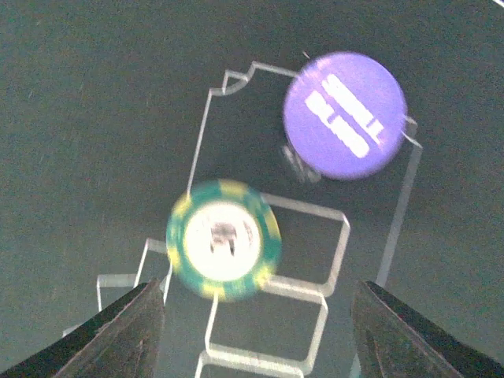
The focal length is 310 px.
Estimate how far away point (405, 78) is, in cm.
12.2
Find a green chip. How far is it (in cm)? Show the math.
Pixel: (223, 232)
Edges: (166, 240), (280, 240)
Size in pixels = 280 - 166 = 114 px
True size: about 3.9 cm
Depth = focal length * true size / size in pixels = 310 * 3.9 / 114 = 10.6 cm
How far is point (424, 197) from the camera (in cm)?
12.6
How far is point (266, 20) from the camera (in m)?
0.118
